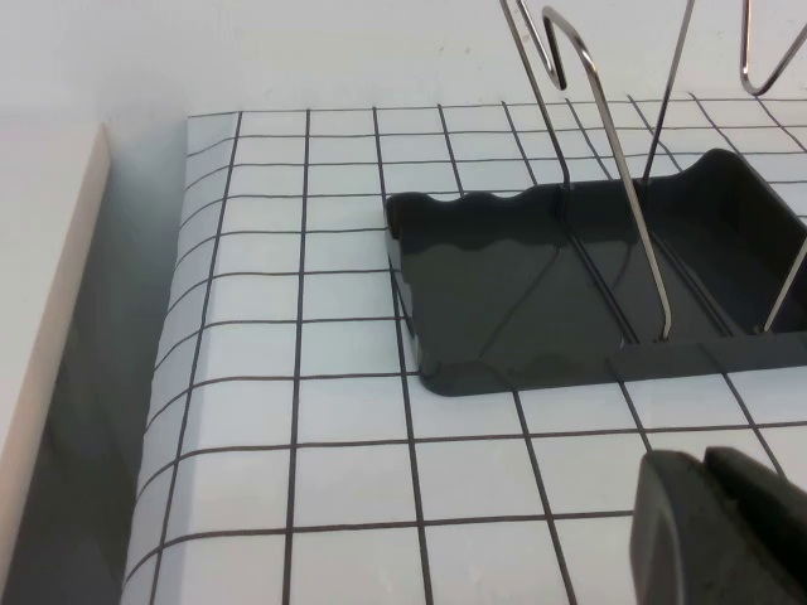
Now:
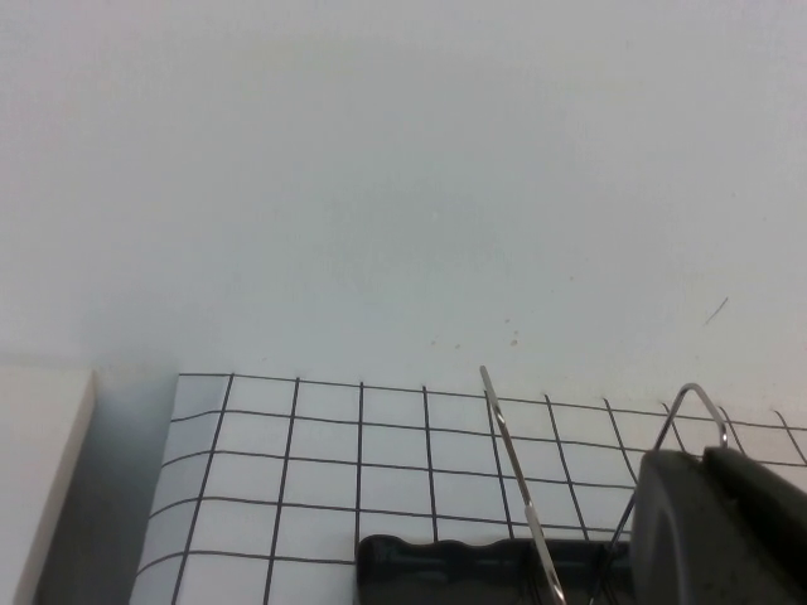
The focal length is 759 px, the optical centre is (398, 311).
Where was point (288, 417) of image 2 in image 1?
[303, 137]
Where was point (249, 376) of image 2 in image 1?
[258, 111]
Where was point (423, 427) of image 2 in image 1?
[441, 132]
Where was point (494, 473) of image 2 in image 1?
[519, 157]
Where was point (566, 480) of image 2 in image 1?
[594, 156]
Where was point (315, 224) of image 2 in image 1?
out of view
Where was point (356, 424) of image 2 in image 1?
[372, 136]
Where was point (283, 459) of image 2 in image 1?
[302, 166]
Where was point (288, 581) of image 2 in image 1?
[322, 246]
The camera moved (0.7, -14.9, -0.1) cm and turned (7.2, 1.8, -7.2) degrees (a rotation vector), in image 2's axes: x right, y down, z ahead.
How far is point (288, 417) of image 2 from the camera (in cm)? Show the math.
In image 1: (303, 137)
Lens distortion: small
Corrected for the turn = (303, 137) rotated by (-7.2, -1.8, 7.2) degrees = (297, 223)
Disparity in y = 223 − 417 = -194 px
Pixels from centre = 223 − 311 = -88 px
Depth = (focal length × move down − pixels from centre × move ahead) / disparity = (759 × (-14.9) − (-88) × (-0.1)) / (-194) = (-11309.1 − 8.8) / (-194) = -11317.9 / (-194) = 58.3 cm
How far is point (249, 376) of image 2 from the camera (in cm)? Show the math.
In image 1: (258, 111)
Lens distortion: small
Corrected for the turn = (258, 111) rotated by (-7.2, -1.8, 7.2) degrees = (257, 192)
Disparity in y = 192 − 376 = -184 px
Pixels from centre = 192 − 311 = -119 px
Depth = (focal length × move down − pixels from centre × move ahead) / disparity = (759 × (-14.9) − (-119) × (-0.1)) / (-184) = (-11309.1 − 11.9) / (-184) = -11321 / (-184) = 61.5 cm
